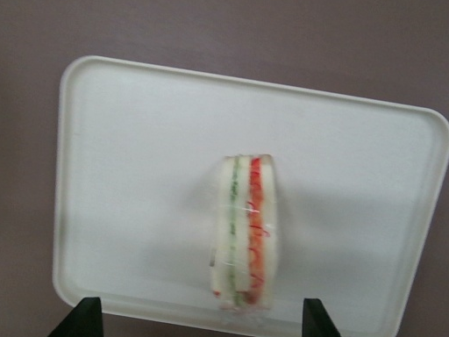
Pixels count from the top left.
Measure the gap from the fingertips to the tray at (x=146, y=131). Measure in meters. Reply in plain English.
0.223 m from the fingertips.
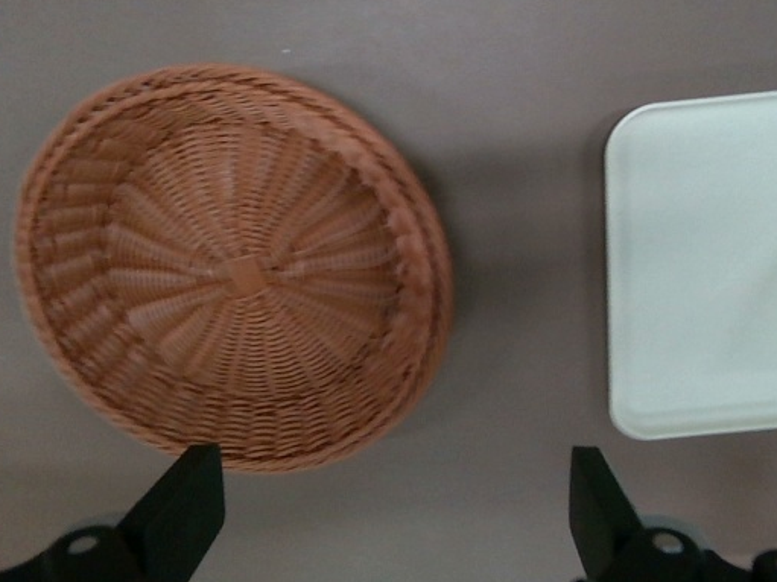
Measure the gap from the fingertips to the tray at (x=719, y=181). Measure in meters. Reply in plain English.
0.350 m from the fingertips.
